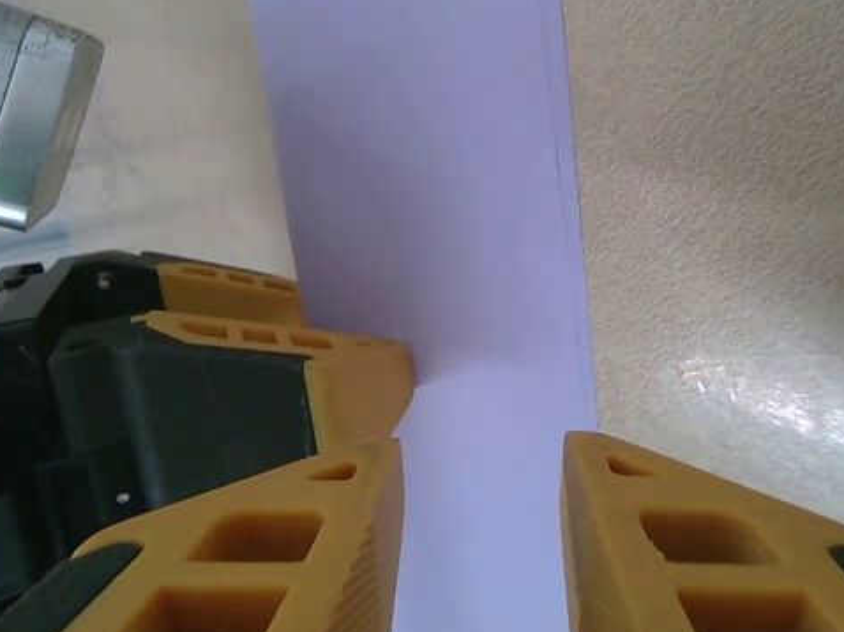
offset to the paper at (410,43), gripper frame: left by 0.7 in, then up by 1.4 in, then forward by 3.6 in
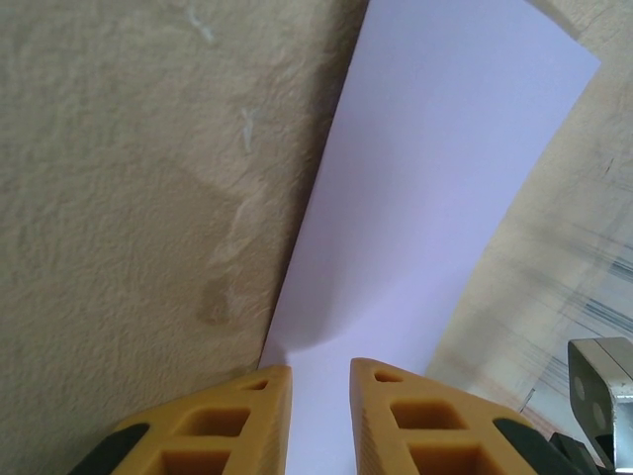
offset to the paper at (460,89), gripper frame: right by 1.3 in, then up by 2.5 in, then forward by 0.9 in
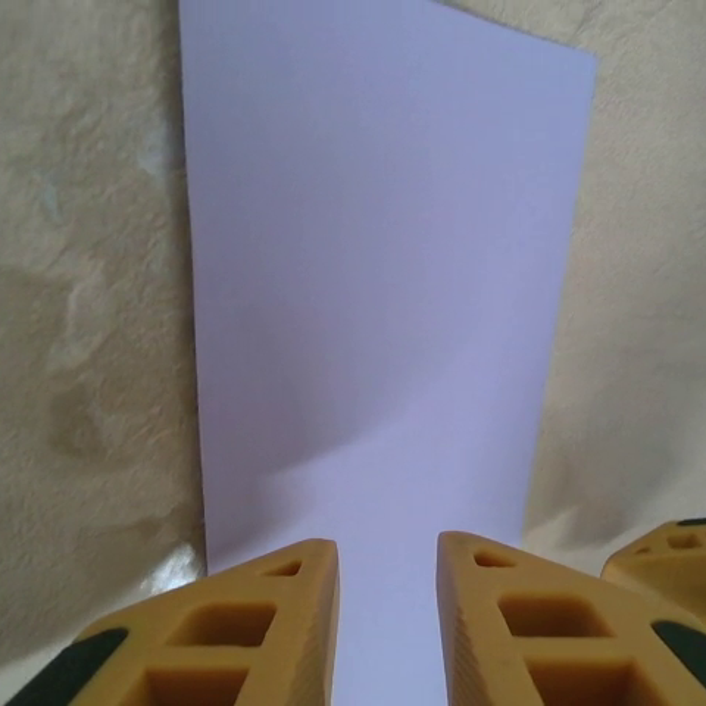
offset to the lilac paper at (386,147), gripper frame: right by 0.0 in, then up by 2.4 in, then forward by 1.3 in
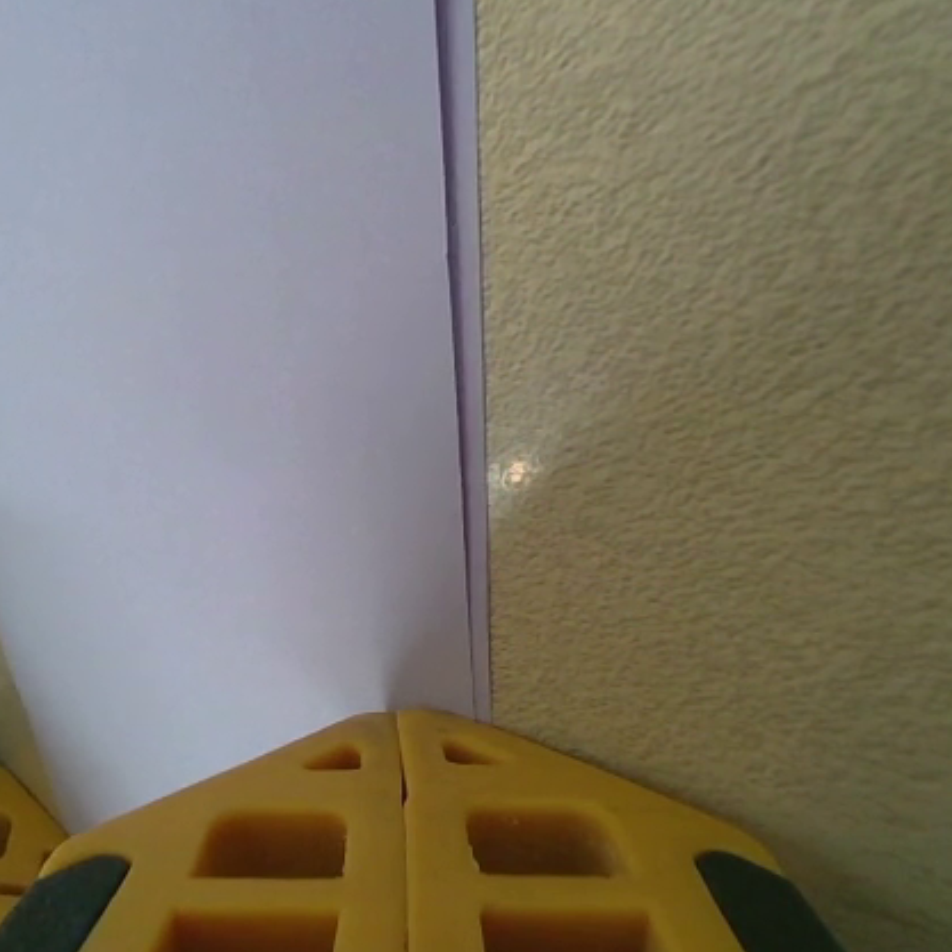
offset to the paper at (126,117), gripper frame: left by 1.0 in, then up by 2.4 in, then forward by 0.6 in
